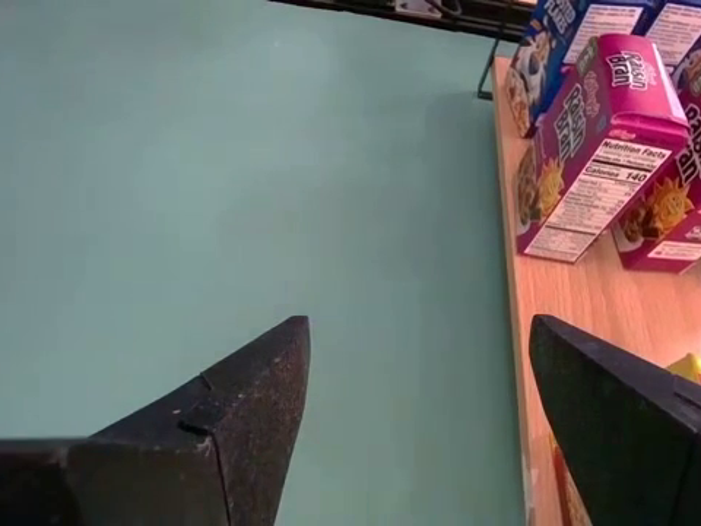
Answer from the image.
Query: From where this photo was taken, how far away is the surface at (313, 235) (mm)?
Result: 364 millimeters
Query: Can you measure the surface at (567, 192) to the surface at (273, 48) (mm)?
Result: 343 millimeters
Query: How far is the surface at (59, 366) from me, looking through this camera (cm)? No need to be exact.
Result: 30 centimeters
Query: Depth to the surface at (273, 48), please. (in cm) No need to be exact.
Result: 48 centimeters
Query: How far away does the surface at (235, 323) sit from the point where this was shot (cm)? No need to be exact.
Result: 32 centimeters
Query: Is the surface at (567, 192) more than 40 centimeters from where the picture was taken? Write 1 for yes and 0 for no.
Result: 0
